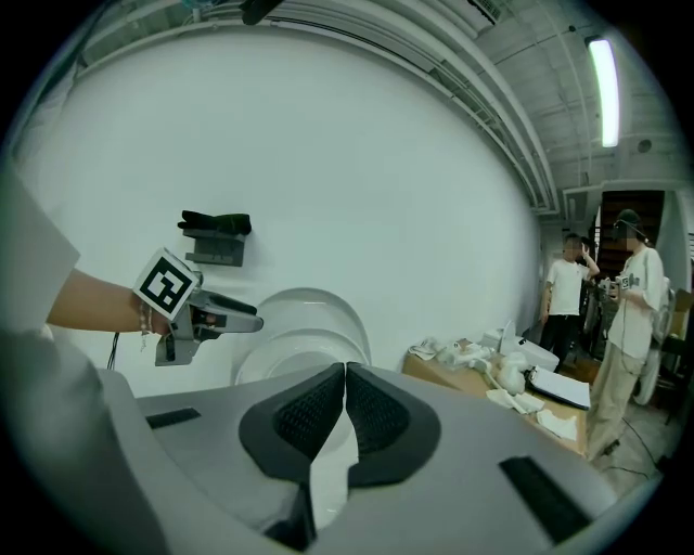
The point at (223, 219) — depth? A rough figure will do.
36 cm.
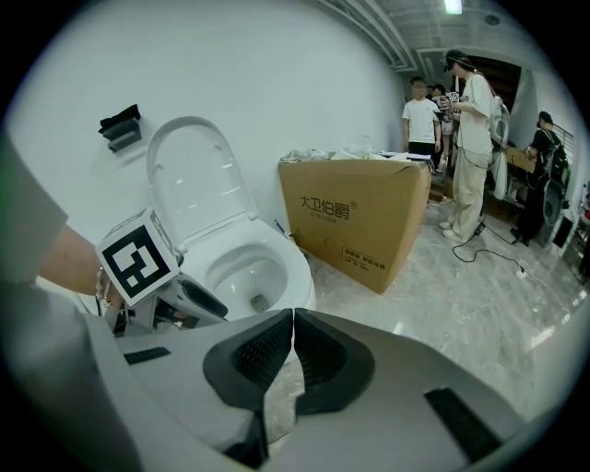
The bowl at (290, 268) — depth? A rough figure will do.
34 cm.
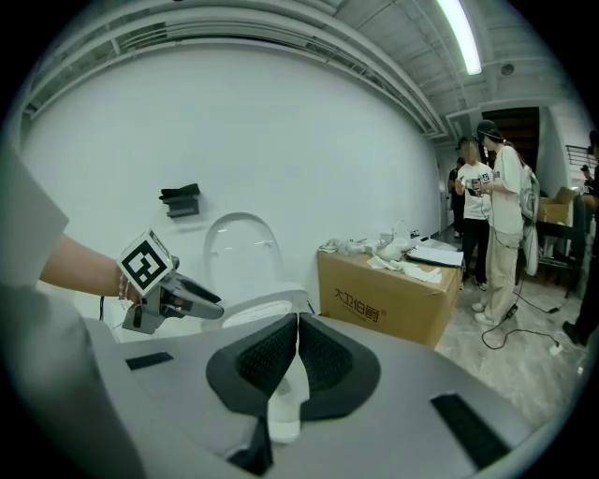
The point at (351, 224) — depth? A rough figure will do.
117 cm.
